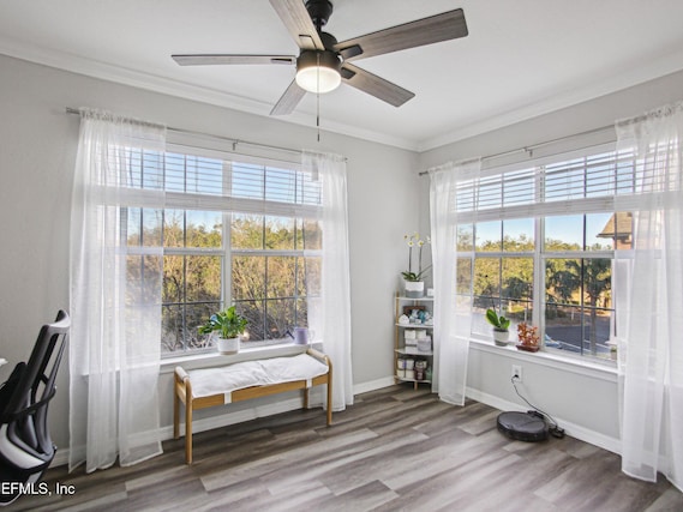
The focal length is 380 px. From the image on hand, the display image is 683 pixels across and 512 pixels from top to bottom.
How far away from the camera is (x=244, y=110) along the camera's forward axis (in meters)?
3.16

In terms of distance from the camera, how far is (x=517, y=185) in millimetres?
3485

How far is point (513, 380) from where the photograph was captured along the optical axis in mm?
3451

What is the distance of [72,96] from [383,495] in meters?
3.23

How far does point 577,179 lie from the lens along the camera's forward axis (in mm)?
3072

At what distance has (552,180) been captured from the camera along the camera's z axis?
324cm

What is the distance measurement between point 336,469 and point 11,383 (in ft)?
6.30

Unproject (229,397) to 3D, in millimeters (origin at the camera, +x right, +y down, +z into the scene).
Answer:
(-796, 1007, 2645)

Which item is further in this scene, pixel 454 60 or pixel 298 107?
pixel 298 107

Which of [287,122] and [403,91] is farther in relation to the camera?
[287,122]

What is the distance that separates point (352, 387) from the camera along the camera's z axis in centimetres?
362

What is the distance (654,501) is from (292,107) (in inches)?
125

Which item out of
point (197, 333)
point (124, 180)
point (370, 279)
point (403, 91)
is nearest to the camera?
point (403, 91)

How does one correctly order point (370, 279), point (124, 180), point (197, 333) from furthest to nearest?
point (370, 279) → point (197, 333) → point (124, 180)

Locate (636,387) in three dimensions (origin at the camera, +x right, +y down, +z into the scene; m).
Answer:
(1.91, 0.86, 2.52)

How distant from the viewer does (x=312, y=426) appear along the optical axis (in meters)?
3.12

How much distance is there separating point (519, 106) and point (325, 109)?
168cm

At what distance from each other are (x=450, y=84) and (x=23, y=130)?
2.96 meters

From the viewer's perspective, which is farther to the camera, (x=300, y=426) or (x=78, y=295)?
(x=300, y=426)

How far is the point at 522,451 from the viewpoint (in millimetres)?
2794

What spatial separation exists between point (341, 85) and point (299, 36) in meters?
1.27

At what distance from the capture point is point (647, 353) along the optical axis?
98.2 inches

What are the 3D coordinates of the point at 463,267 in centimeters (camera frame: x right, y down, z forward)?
(121, 12, 379)
